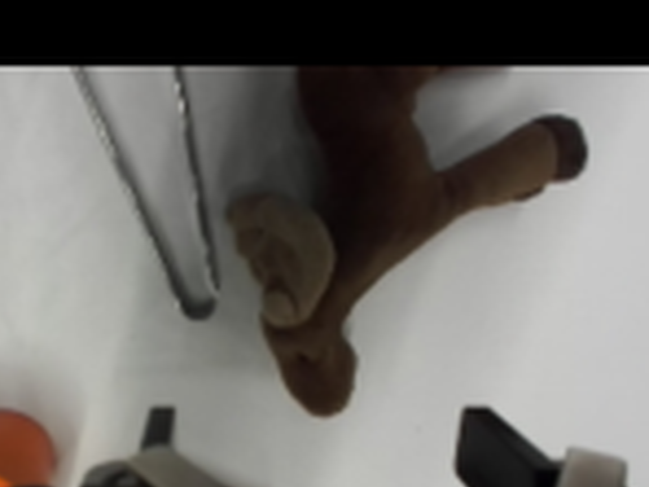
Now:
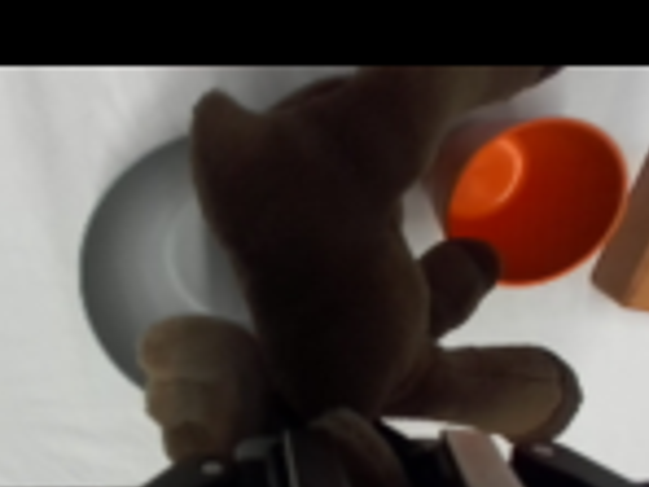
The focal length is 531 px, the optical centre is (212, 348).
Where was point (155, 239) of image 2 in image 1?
out of view
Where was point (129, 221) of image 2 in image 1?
out of view
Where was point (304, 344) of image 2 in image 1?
moved
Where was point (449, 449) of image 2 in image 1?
on the gripper
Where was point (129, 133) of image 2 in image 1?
out of view
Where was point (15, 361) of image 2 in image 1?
out of view
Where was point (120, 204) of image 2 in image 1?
out of view
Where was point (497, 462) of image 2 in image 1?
on the gripper
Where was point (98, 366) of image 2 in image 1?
out of view
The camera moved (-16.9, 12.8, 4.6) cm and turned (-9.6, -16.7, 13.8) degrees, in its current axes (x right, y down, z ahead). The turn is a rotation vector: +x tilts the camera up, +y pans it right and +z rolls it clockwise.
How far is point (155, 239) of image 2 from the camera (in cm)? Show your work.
Match in image 1: out of view, so can't triangulate
Estimated depth: about 34.4 cm
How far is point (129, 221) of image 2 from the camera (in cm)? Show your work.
Match in image 1: out of view, so can't triangulate
Estimated depth: about 31.8 cm
